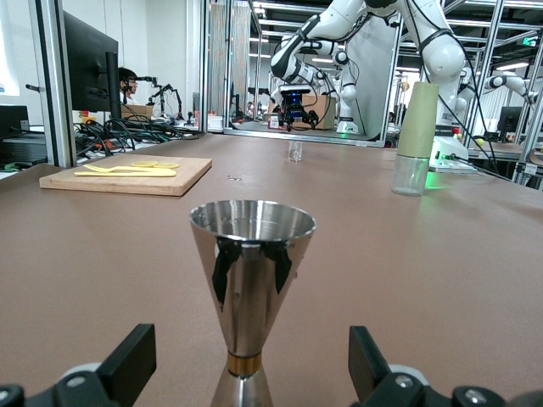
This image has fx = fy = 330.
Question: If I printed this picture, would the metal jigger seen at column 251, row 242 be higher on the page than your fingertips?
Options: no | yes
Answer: yes

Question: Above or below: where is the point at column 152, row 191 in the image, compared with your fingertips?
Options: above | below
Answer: above

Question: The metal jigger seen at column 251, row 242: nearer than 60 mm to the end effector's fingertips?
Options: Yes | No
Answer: No

